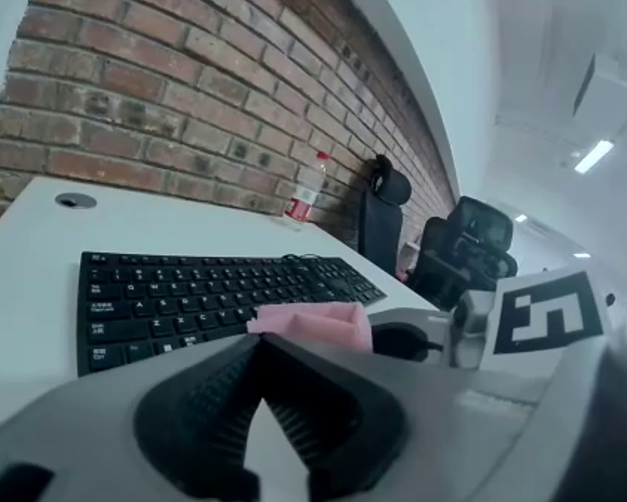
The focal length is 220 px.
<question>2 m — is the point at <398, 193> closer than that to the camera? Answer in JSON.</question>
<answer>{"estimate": true}</answer>
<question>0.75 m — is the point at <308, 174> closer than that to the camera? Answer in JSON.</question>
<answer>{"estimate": true}</answer>
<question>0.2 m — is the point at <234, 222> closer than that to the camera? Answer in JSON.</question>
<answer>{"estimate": false}</answer>
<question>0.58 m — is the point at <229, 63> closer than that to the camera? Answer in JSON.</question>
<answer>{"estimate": true}</answer>
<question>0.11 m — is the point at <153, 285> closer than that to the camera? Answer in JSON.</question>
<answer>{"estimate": false}</answer>
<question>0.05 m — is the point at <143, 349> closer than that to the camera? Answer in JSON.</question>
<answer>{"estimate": false}</answer>
